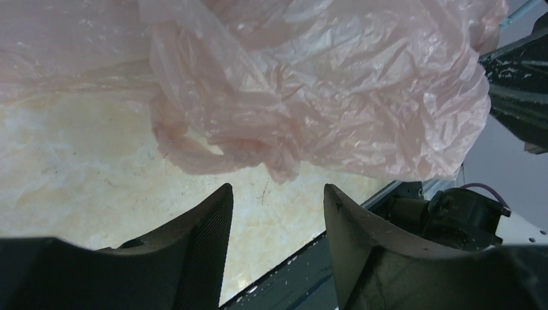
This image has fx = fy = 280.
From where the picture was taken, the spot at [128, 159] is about 241 millimetres away.
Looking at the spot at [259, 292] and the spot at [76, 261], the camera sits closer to the spot at [76, 261].
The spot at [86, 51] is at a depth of 219 millimetres.
